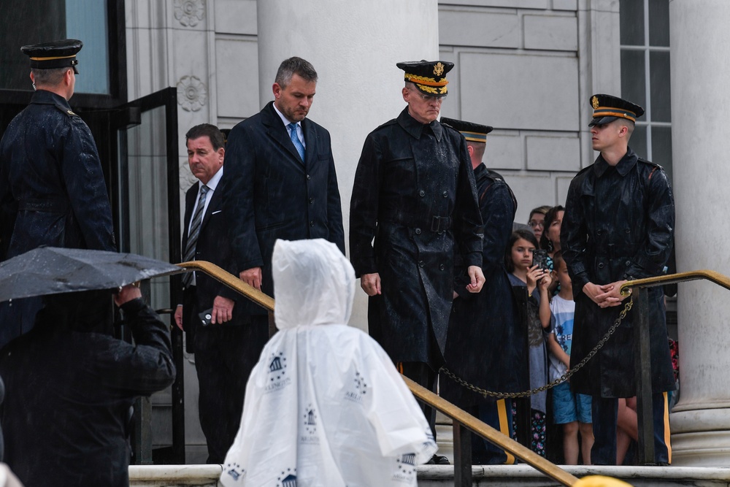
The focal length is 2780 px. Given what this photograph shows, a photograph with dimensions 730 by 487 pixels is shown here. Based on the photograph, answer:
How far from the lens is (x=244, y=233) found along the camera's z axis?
515 inches

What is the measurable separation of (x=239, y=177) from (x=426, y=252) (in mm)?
1010

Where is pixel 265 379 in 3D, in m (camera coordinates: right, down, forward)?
(-0.30, 0.41, 8.39)

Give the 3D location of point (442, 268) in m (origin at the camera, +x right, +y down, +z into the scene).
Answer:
(0.38, 0.12, 13.59)

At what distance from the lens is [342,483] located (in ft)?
26.6

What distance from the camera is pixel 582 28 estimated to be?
75.3 feet

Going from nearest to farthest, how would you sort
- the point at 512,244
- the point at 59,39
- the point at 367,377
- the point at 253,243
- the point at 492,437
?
the point at 367,377 → the point at 492,437 → the point at 253,243 → the point at 512,244 → the point at 59,39

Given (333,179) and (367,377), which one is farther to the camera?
(333,179)

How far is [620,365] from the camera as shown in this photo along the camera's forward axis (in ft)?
48.1

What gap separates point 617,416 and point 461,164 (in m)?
1.89

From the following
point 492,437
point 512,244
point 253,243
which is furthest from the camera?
point 512,244

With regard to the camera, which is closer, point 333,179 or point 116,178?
point 333,179

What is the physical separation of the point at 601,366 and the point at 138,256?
5401 mm

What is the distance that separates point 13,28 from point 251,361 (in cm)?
738

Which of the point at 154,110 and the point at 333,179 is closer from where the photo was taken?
the point at 333,179

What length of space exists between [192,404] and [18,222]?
7051 millimetres

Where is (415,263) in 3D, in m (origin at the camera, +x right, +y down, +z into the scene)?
(0.25, 0.10, 13.47)

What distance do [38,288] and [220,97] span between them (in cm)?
1143

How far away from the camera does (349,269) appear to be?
8261mm

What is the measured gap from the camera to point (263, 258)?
1330 centimetres

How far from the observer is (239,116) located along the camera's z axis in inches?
804

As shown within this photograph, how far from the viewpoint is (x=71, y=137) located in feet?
40.5

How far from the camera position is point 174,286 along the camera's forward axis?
17.3 m
